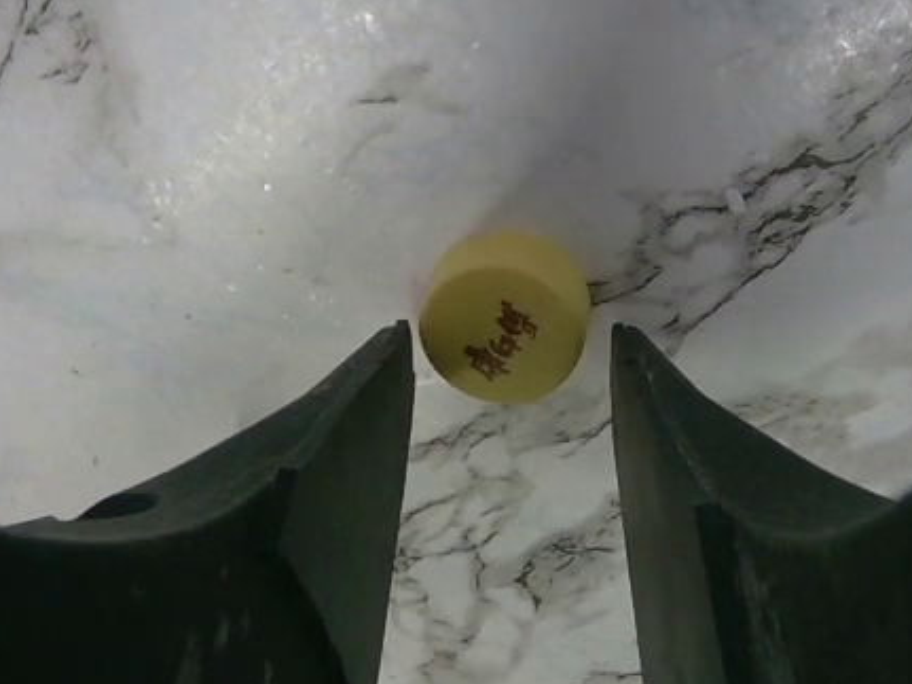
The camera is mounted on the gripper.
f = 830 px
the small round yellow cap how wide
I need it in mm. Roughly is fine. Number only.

28

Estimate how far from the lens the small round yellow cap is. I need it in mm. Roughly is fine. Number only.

143

